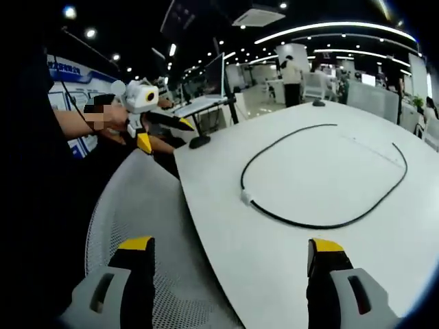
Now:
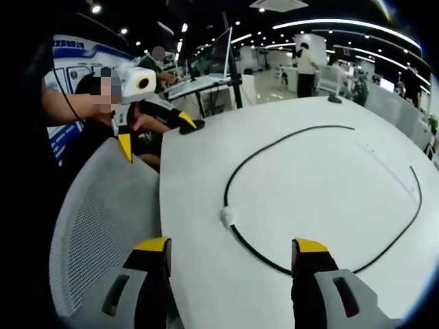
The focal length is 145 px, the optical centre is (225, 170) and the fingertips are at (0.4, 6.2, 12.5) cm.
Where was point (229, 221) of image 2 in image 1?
[248, 198]
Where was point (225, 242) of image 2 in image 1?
[248, 214]
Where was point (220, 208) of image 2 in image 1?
[239, 192]
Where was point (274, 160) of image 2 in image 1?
[274, 156]
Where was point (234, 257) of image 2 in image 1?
[258, 223]
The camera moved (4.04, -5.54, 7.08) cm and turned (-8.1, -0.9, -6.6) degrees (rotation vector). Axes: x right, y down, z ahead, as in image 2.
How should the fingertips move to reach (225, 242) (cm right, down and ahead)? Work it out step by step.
Same point in image 1: (248, 214)
Lens distortion: too large to triangulate
Estimated depth ≈ 20.0 cm
Right of the camera ≈ -0.1 cm
Down from the camera ≈ 11.0 cm
Offset = (right, down, depth) − fingertips = (-0.1, 11.0, 20.0) − (0.4, 6.2, 12.5) = (-0.5, 4.8, 7.5) cm
Would closing now pinch that exact spot? no
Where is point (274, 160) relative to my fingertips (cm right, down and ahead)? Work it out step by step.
Same point in image 1: (274, 156)
Lens distortion: small
Without the rotation = (274, 156) rotated by (8.1, 0.9, 6.6) degrees = (280, 141)
Shift in y = 141 − 160 = -19 px
Pixels from centre = 141 − 170 = -29 px
Depth = (focal length × move down − pixels from centre × move ahead) ÷ shift = (145 × (-5.54) − (-29) × 7.08) ÷ (-19) = (-803.3 − (-205.32)) ÷ (-19) = -597.98 ÷ (-19) = 31.5 cm
Right of the camera ≈ 11.1 cm
Down from the camera ≈ -2.1 cm
Offset = (right, down, depth) − fingertips = (11.1, -2.1, 31.5) − (0.4, 6.2, 12.5) = (10.7, -8.3, 19.0) cm
Would closing now pinch that exact spot? no
